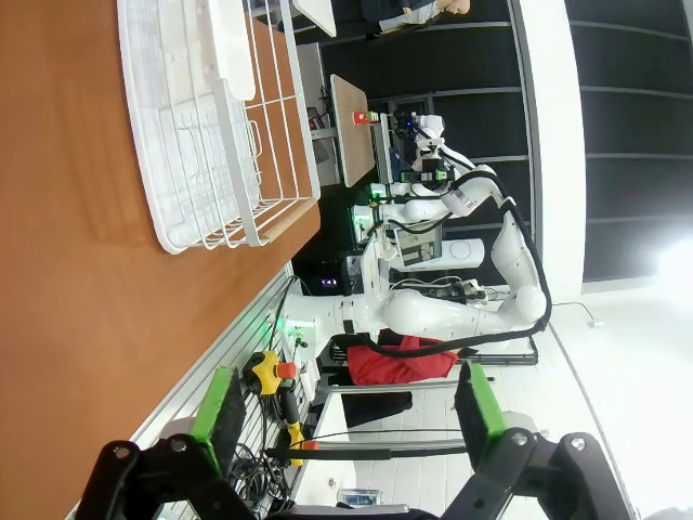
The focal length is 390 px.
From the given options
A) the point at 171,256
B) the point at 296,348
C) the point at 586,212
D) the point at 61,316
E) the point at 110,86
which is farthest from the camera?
the point at 586,212

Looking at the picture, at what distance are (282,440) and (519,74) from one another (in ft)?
12.212

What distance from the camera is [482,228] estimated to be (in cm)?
404.4

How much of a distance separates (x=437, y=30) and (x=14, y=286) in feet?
12.776

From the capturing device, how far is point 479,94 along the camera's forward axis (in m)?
3.386

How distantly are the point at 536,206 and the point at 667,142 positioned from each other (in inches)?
70.81

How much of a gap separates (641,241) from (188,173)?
15.113 ft

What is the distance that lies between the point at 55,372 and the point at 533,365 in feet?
10.767

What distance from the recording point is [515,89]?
10.771ft

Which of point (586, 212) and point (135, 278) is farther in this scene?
point (586, 212)

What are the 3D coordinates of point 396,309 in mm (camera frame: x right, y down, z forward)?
(137, 117, 1051)

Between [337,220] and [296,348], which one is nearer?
[296,348]

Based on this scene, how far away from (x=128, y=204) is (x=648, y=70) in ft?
15.050

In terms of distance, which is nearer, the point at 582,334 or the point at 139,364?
the point at 139,364

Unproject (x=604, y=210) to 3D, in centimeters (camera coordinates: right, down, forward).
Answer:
(270.7, -57.7, 346.8)

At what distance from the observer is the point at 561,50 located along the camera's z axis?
9.589 ft

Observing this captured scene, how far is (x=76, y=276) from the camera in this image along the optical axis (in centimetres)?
32.5

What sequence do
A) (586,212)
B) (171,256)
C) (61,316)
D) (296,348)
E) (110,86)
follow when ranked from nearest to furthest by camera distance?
1. (61,316)
2. (110,86)
3. (171,256)
4. (296,348)
5. (586,212)

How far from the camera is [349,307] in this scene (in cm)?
109.3

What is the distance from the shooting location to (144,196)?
443 mm

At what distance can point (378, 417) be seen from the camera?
2.561 m

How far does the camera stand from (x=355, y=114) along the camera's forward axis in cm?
235.0

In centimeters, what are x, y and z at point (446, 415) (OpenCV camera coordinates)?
(73.5, 109.5, 267.3)
